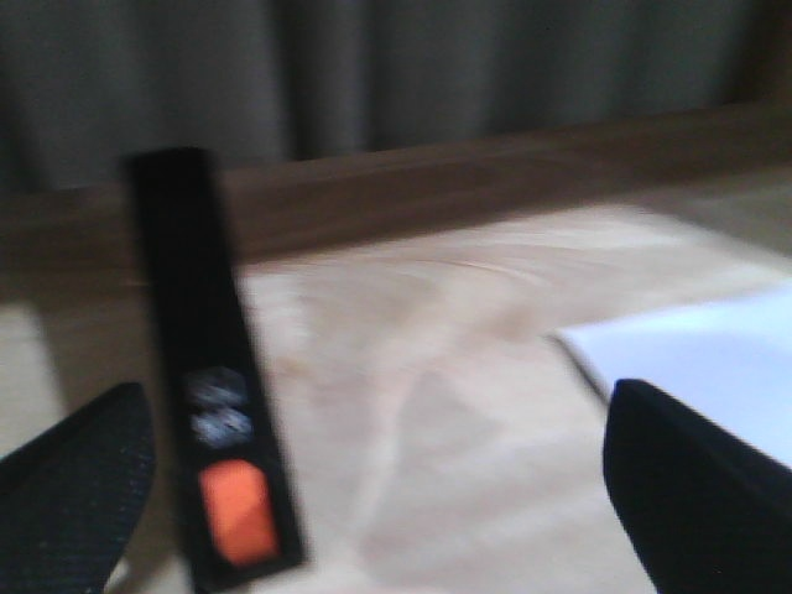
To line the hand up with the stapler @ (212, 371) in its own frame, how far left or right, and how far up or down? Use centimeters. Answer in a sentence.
It's 5.4 centimeters to the left and 3.2 centimeters down in the gripper's frame.

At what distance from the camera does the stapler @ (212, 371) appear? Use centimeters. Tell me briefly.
Its depth is about 19.9 centimeters.

